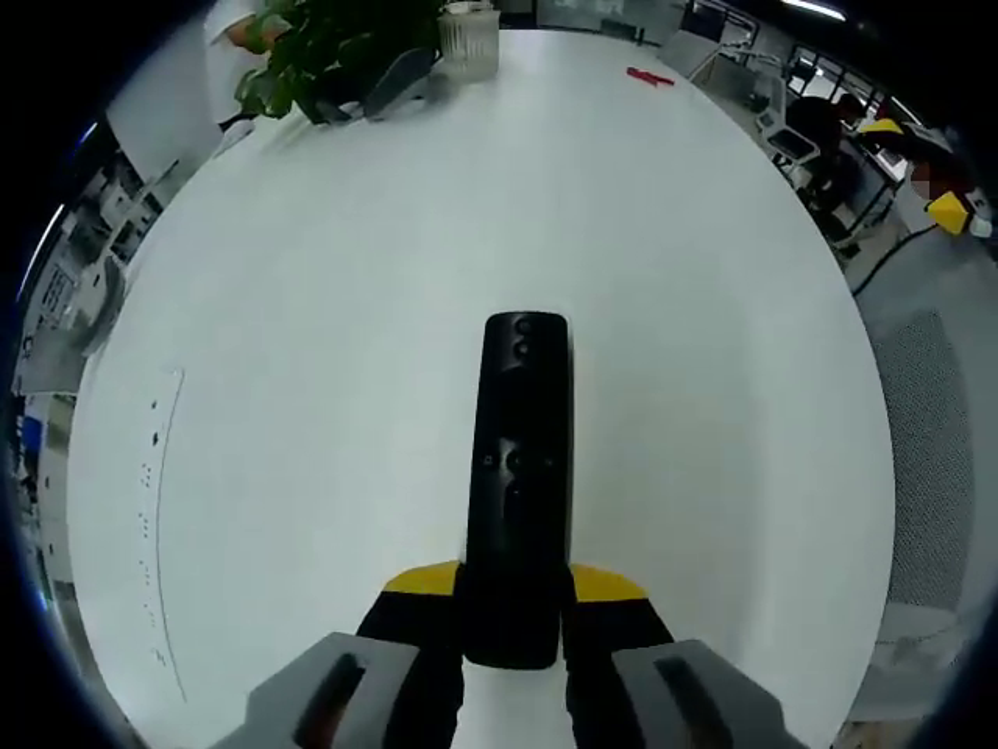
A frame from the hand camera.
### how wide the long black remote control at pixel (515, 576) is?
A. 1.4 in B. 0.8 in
A. 1.4 in

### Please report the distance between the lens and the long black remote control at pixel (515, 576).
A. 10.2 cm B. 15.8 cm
A. 10.2 cm

